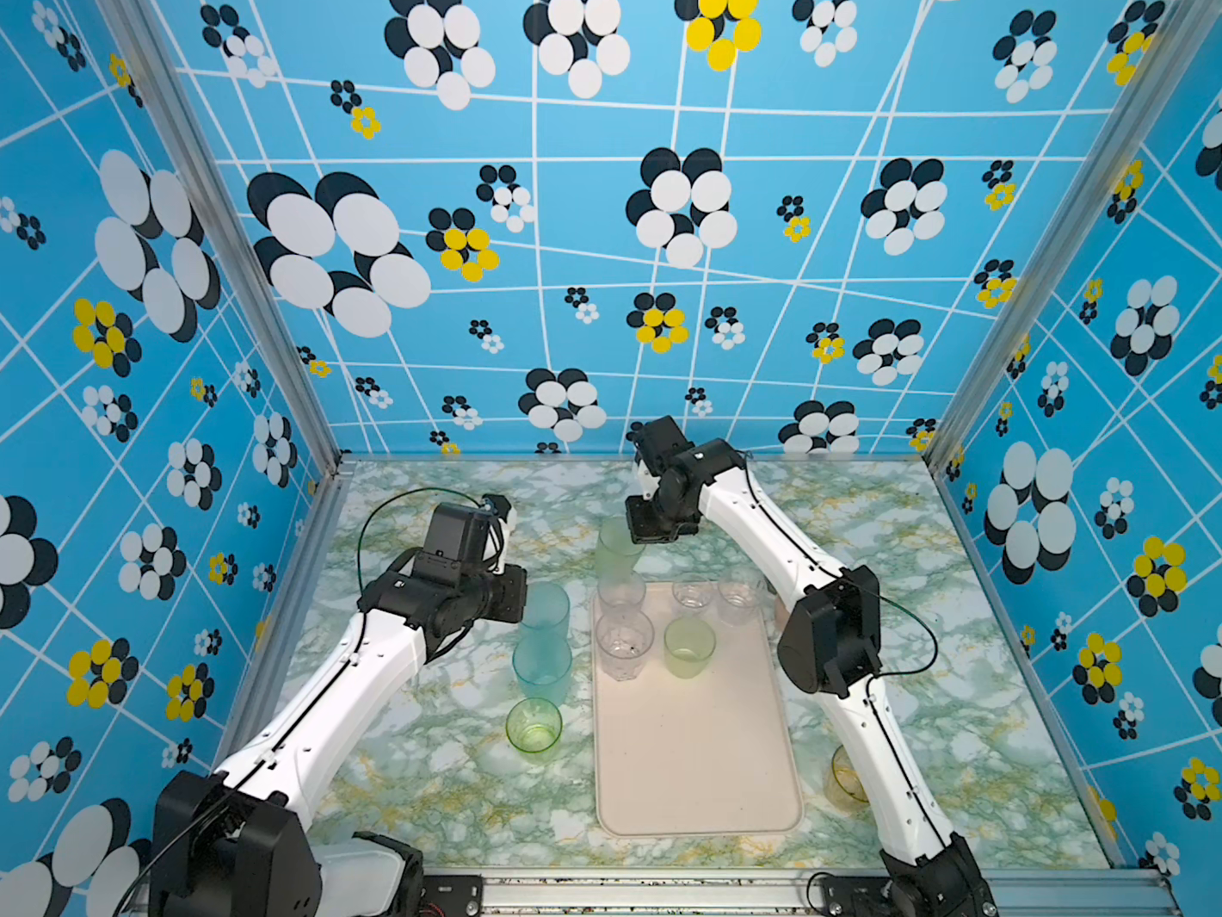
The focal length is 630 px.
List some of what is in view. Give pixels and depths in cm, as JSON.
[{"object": "clear faceted glass", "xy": [740, 590], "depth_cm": 100.9}, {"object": "clear smooth glass", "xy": [623, 637], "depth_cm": 95.7}, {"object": "clear ribbed glass", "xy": [692, 594], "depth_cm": 100.9}]
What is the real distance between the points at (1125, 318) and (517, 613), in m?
0.880
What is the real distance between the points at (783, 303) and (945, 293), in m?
0.253
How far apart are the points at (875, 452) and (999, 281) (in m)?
0.370
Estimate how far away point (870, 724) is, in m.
0.658
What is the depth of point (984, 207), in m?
0.899
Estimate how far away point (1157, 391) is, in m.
0.782
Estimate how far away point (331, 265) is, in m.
0.966
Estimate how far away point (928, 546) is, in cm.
109.6
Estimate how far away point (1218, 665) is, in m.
0.704
